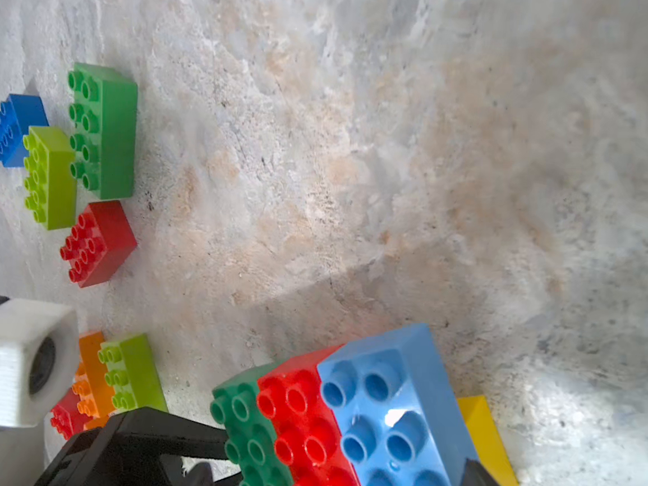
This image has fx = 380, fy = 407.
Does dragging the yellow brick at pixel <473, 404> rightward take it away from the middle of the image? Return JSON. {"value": "yes"}
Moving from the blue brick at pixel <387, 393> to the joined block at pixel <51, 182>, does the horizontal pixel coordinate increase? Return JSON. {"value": "no"}
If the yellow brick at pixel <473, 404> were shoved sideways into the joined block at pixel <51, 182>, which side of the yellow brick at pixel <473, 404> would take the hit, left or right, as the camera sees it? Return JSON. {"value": "left"}
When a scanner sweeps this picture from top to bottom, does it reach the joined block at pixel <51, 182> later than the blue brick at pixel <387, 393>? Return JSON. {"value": "no"}
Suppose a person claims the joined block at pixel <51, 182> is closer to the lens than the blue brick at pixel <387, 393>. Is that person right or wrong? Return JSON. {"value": "wrong"}
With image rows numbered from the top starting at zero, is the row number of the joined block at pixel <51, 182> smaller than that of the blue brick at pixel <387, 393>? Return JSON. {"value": "yes"}
